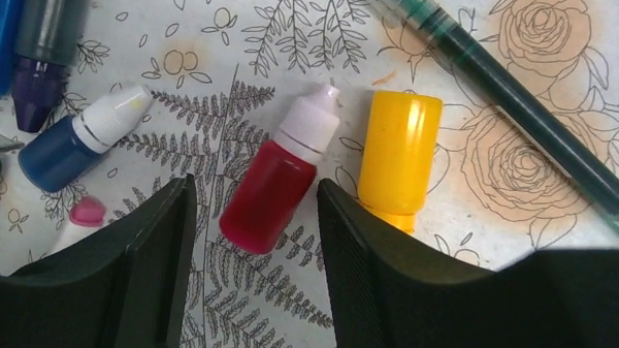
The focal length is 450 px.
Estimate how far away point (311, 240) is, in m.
0.156
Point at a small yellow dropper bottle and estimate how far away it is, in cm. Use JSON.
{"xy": [405, 113], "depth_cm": 12.9}
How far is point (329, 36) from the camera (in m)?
0.151
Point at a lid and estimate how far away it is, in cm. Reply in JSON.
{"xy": [108, 120], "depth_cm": 15.5}
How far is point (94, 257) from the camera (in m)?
0.080
